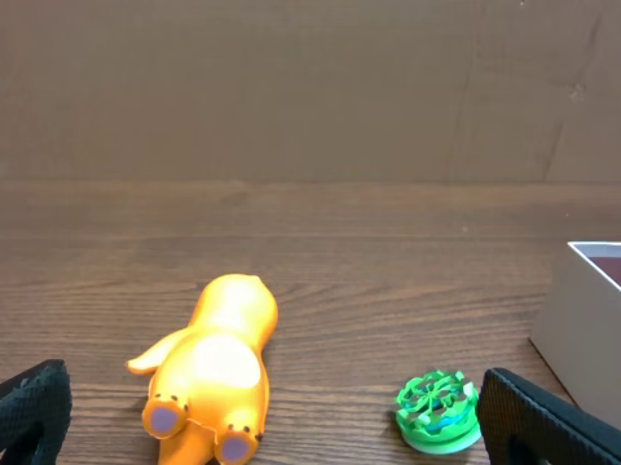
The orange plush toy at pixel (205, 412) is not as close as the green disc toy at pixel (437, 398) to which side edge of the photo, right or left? right
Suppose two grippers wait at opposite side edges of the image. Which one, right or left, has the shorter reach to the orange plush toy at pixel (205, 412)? left
